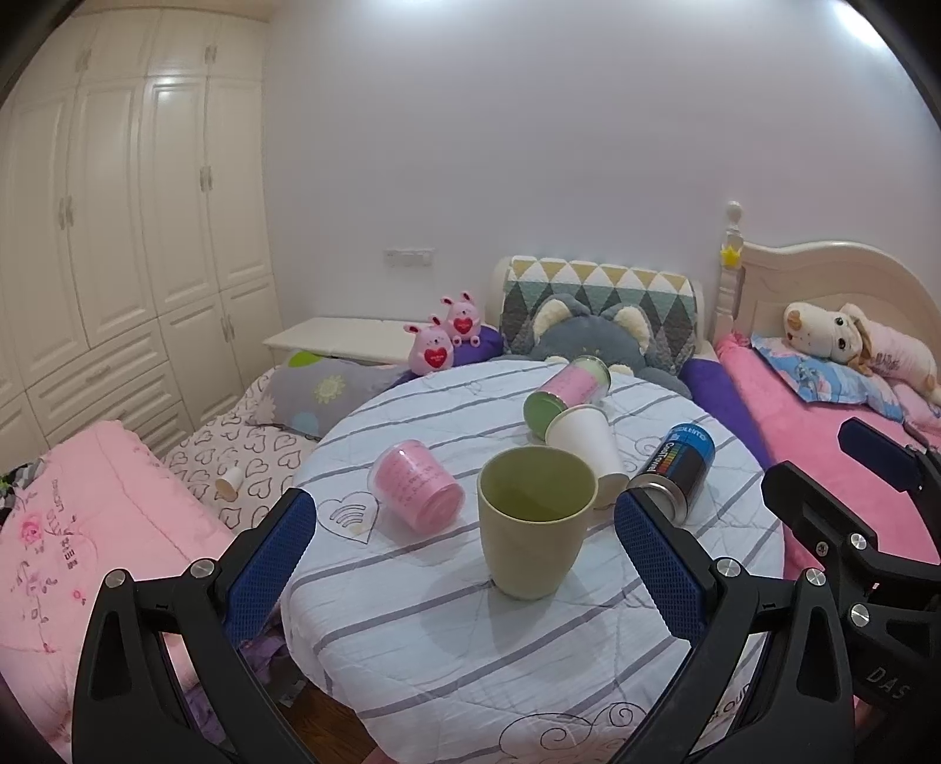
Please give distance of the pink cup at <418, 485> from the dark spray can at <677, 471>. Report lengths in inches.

8.7

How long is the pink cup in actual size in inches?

3.3

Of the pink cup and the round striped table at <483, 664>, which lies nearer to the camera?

round striped table

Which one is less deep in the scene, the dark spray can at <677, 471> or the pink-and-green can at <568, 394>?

dark spray can

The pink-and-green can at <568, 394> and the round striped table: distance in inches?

11.5

